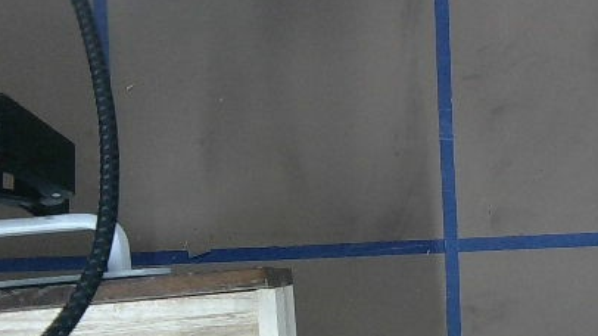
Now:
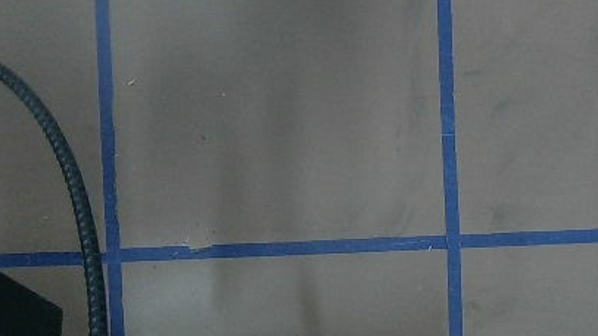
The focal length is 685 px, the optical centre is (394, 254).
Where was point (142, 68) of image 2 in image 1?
[140, 73]
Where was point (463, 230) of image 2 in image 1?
[461, 234]
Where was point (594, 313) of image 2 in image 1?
[592, 316]
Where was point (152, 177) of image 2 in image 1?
[150, 181]
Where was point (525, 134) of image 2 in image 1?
[522, 138]
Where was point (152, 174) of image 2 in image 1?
[150, 178]
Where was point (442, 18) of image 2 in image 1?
[440, 22]
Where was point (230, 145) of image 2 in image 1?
[228, 149]
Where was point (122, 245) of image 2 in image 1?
hidden
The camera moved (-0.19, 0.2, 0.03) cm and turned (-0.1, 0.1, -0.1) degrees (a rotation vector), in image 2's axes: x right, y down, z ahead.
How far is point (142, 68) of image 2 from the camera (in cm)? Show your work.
In image 1: (140, 73)
Lens distortion: small
With the camera's turn undone = (140, 73) rotated by (0.1, -0.1, 0.1) degrees = (139, 71)
Shift in x = 139 - 142 = -3 px, too small to triangulate
Estimated depth ~ 48.4 cm
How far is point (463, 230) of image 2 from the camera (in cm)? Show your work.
In image 1: (461, 234)
Lens distortion: small
With the camera's turn undone = (461, 234) rotated by (0.1, -0.1, 0.1) degrees = (460, 233)
Shift in x = 460 - 463 = -3 px, too small to triangulate
Estimated depth ~ 49.5 cm
